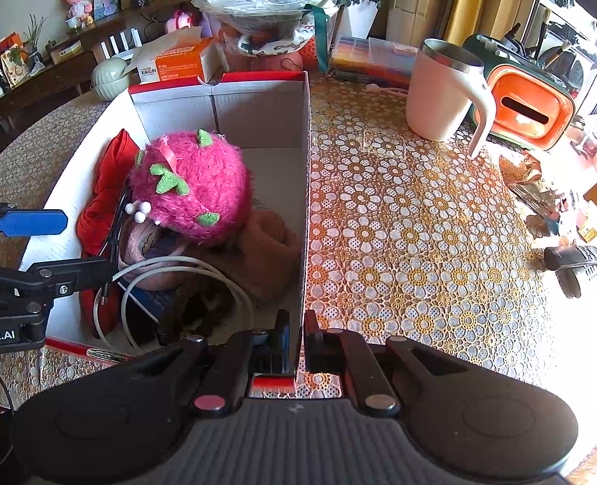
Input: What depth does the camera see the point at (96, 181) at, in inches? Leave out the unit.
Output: 9.0
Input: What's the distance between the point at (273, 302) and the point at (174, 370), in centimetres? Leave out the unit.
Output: 16.5
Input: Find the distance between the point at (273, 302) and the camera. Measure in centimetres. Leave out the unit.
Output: 22.9
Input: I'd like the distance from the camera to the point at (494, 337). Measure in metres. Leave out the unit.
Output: 0.224
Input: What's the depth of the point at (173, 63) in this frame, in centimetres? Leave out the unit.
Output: 38.6
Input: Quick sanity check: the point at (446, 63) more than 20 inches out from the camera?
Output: No.
